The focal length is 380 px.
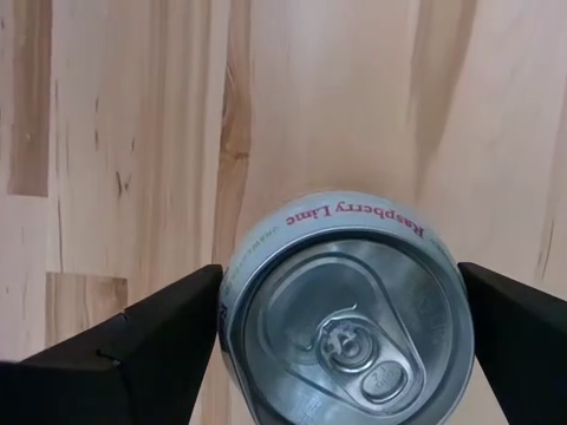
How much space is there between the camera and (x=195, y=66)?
0.620 feet

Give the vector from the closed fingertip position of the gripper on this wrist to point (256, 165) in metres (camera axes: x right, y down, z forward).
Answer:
(-0.030, -0.043, 0.084)

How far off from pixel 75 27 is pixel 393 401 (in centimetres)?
21.0

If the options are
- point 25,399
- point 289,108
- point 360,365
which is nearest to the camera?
point 25,399

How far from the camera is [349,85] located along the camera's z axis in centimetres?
18.6

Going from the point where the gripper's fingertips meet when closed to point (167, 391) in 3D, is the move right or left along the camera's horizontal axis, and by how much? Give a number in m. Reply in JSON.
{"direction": "left", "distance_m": 0.039}

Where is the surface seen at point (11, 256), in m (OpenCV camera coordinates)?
(-0.139, 0.023, 0.203)

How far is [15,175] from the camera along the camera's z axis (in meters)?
0.199

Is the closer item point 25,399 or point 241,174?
point 25,399

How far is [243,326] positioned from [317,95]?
0.436 feet

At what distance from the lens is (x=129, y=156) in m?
0.195

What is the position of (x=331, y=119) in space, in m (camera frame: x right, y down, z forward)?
(0.024, -0.046, 0.189)

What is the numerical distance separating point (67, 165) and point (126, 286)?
0.221 ft

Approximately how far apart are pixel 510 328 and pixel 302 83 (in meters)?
0.146

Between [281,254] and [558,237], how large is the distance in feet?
0.584

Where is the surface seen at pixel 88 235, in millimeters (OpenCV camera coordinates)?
(-99, 12, 200)

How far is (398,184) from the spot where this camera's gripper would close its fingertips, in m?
0.098

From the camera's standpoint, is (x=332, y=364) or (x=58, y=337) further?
(x=58, y=337)

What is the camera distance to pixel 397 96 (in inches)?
7.32

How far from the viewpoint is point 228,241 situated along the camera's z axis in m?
0.198

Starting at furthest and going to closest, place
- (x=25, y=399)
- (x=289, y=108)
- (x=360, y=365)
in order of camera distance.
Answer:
(x=289, y=108), (x=360, y=365), (x=25, y=399)

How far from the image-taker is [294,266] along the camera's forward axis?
86mm

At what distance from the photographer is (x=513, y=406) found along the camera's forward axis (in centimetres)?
7.8

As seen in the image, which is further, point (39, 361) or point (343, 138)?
point (343, 138)

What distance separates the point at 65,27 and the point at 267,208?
13.0 centimetres

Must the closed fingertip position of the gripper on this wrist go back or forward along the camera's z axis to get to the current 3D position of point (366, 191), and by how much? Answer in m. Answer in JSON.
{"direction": "forward", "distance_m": 0.084}

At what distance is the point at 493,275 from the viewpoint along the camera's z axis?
92mm
